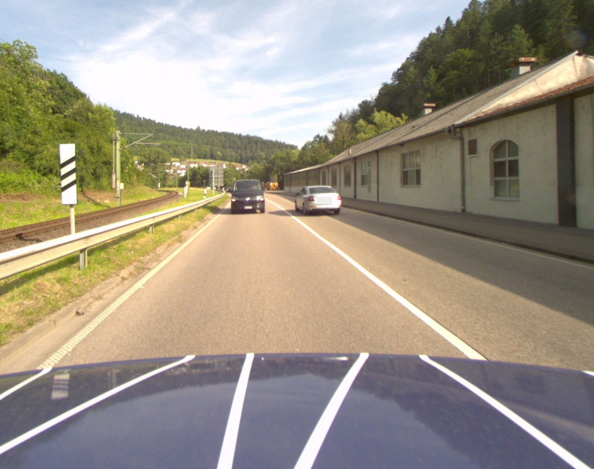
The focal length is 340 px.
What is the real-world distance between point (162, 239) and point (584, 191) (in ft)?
39.0

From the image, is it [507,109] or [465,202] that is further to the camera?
[465,202]

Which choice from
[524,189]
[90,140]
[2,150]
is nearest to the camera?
[524,189]

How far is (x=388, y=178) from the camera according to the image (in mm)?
23472

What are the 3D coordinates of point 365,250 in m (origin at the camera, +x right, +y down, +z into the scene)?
(1.53, 0.32, 8.45)

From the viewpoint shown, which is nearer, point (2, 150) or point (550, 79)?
point (550, 79)

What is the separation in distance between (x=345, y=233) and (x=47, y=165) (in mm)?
37110

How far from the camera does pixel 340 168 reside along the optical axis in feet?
116

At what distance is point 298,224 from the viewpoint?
13.7 metres

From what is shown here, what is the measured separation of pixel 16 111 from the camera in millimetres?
32770

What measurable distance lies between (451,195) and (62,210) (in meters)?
27.6

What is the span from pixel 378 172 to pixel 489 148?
11416mm

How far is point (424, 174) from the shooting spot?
18718 mm

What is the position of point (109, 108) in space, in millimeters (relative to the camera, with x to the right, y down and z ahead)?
(-28821, -19071, 46038)

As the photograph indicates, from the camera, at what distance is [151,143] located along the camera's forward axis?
109 ft

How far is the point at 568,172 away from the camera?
1066 cm

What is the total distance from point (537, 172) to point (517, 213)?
1.64 meters

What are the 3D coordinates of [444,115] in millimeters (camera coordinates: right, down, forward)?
(8697, -7308, 20961)

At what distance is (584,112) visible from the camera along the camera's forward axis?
10.0 m

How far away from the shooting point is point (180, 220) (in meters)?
13.4

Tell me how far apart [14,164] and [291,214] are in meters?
33.0

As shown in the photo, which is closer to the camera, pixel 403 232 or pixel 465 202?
pixel 403 232

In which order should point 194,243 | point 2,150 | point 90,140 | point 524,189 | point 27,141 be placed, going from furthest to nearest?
point 90,140 → point 27,141 → point 2,150 → point 524,189 → point 194,243
